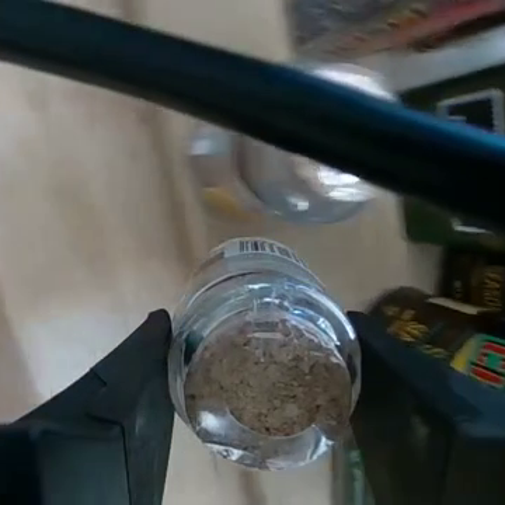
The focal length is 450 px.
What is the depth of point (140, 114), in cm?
18.5
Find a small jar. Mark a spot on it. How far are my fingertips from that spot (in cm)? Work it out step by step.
Where the fingertips would meet: at (259, 333), depth ≈ 10.9 cm
Small jar: at (265, 351), depth ≈ 8.2 cm
Ahead = object depth − fingertip depth = 8.2 − 10.9 = -2.7 cm
Right of the fingertips ≈ -0.1 cm
Down from the fingertips ≈ -0.1 cm
Total distance = √(ahead² + right² + down²) = √((-2.7)² + (-0.1)² + (-0.1)²) = 2.7 cm
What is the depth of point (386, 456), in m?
0.078
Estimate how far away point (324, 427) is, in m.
0.085
